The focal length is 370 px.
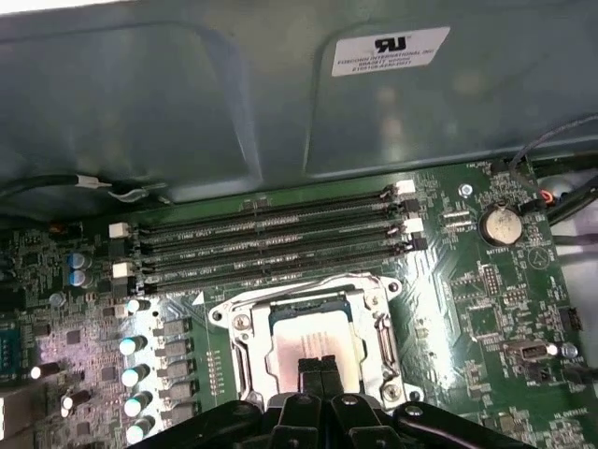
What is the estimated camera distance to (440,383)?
0.191 meters

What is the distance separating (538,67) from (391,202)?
0.091 m

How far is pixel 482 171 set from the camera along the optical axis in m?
0.212

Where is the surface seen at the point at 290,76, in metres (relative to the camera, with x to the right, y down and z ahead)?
(-0.002, -0.044, 0.107)

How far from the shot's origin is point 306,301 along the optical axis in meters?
0.192

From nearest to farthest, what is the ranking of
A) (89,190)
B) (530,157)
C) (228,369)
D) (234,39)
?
(234,39), (89,190), (228,369), (530,157)

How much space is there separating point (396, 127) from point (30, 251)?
19.7 cm

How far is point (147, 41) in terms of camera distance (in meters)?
0.086

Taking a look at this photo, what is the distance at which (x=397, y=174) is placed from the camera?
20.9 cm

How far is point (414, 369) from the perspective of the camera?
0.192 meters

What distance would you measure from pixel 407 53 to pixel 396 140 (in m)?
0.068

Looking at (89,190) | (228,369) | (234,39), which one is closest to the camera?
(234,39)

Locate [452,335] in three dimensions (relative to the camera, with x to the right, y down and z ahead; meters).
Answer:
(0.083, 0.057, 0.196)

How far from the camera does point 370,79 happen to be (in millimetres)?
114

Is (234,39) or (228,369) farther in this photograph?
(228,369)

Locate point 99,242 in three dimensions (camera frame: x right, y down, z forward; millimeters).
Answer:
(-106, 8, 199)

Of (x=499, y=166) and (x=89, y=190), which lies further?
(x=499, y=166)

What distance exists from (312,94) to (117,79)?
0.057 m

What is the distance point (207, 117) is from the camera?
125mm

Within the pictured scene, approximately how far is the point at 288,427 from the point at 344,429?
15mm

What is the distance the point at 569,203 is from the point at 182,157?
22.0cm

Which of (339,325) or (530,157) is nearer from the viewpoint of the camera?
(339,325)

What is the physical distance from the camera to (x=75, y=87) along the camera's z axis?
0.099 metres
